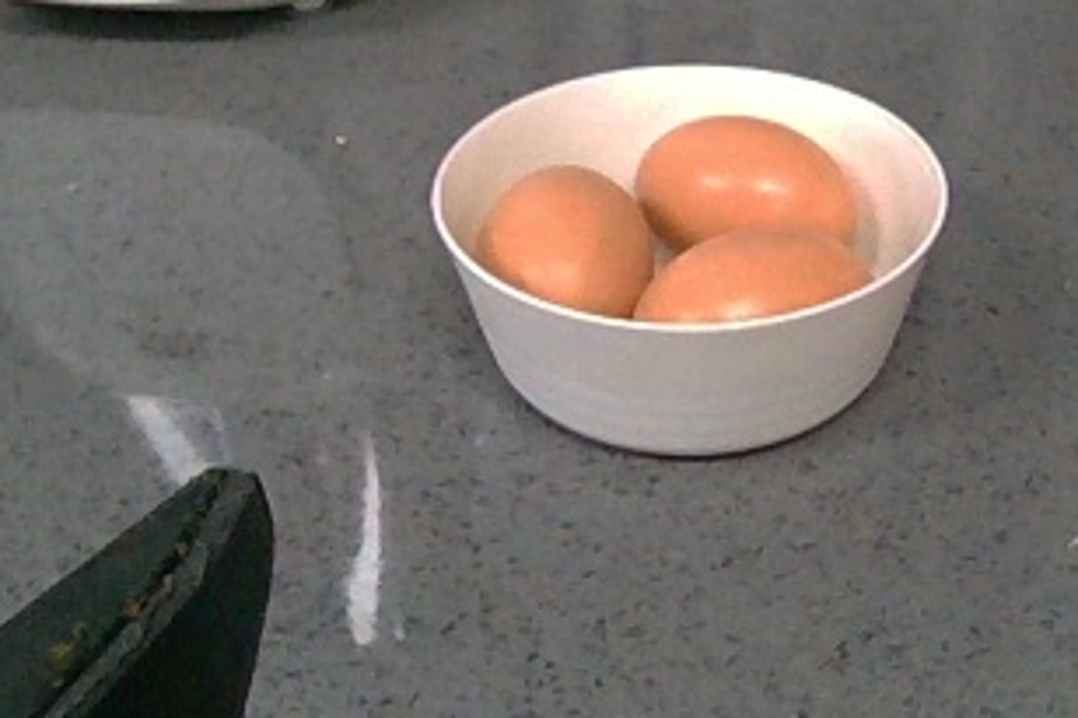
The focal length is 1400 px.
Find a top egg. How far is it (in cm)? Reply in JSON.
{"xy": [719, 176], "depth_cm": 34.3}
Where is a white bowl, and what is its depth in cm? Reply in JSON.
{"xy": [635, 387], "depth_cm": 29.0}
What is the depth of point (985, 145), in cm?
43.5
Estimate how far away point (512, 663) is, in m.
0.260
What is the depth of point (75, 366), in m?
0.339
